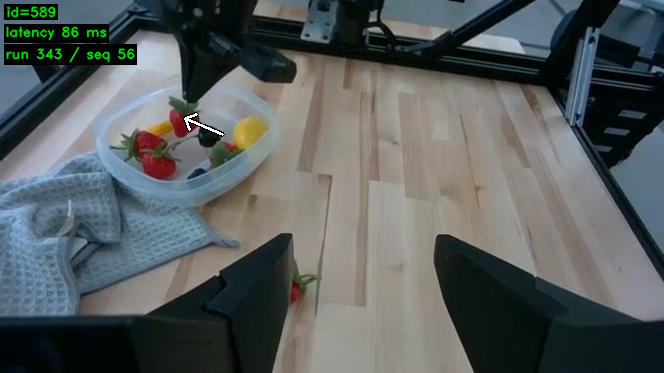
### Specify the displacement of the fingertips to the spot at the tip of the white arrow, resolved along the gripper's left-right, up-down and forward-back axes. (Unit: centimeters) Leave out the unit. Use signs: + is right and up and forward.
-17.8, 0.5, 28.0

